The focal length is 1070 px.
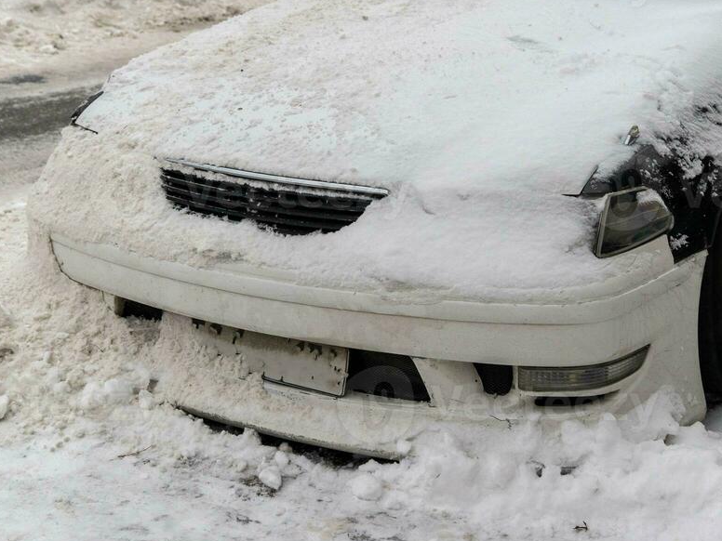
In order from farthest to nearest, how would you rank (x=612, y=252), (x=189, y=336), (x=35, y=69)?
(x=35, y=69)
(x=189, y=336)
(x=612, y=252)

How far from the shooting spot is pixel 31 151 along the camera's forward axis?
592 cm

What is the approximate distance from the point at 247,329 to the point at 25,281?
39.8 inches

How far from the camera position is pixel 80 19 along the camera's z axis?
9.56 m

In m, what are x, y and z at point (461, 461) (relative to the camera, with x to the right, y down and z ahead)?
(0.25, 0.47, 2.63)

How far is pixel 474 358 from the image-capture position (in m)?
2.54

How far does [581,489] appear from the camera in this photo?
8.40 feet

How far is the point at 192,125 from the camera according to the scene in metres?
3.06

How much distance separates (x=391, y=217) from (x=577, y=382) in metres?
0.61

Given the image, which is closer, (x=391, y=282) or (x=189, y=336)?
(x=391, y=282)

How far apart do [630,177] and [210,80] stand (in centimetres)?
142

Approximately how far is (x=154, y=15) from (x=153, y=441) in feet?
25.9

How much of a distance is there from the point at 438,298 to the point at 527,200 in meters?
0.33

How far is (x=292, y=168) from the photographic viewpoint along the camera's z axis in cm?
273

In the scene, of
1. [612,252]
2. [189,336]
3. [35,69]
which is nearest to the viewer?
[612,252]

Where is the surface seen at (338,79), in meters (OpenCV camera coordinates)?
(-0.07, -0.57, 3.19)

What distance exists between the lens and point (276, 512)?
2634mm

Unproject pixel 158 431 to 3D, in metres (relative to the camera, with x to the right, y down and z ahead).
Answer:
(-0.54, 0.43, 2.94)

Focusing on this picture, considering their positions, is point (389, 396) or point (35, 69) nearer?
point (389, 396)

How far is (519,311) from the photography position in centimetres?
247

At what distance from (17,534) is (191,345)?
2.25ft

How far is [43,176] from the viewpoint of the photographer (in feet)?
11.0
